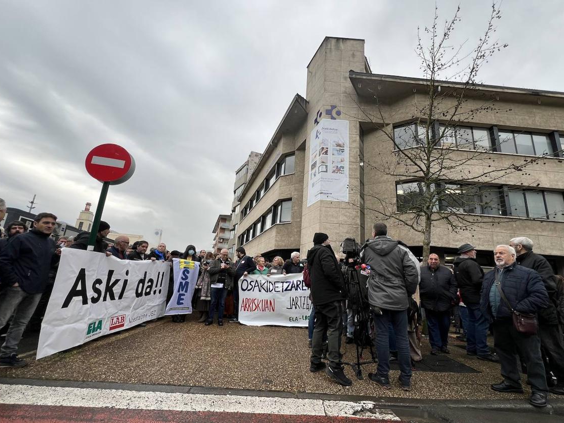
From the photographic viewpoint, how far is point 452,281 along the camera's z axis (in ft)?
16.7

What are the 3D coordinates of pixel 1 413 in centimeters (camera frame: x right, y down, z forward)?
(-223, 161, 209)

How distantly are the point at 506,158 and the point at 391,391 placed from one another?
1479 cm

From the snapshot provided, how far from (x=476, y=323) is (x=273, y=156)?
16.7 meters

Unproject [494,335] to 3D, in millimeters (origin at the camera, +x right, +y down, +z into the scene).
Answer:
(2918, 1702, 3458)

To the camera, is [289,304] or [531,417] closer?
[531,417]

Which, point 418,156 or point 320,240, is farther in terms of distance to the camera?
point 418,156

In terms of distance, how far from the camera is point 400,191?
12741mm

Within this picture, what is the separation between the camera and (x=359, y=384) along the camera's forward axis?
3.10m

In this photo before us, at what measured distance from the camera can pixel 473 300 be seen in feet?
16.1

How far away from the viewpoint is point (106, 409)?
7.32ft

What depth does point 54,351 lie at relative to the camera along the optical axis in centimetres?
340

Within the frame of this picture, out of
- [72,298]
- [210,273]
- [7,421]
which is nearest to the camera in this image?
[7,421]

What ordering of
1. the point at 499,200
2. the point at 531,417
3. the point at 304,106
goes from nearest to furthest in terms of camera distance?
the point at 531,417, the point at 499,200, the point at 304,106

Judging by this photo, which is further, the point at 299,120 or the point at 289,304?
the point at 299,120

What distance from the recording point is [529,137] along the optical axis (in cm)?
1350

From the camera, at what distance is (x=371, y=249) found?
3.61 m

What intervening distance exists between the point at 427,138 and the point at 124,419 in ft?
28.7

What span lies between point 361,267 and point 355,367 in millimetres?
1415

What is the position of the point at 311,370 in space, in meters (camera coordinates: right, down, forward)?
(0.40, 2.14, 3.44)

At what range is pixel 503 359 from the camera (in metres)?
3.30

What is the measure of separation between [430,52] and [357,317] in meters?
8.57

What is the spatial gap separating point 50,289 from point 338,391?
5.60m
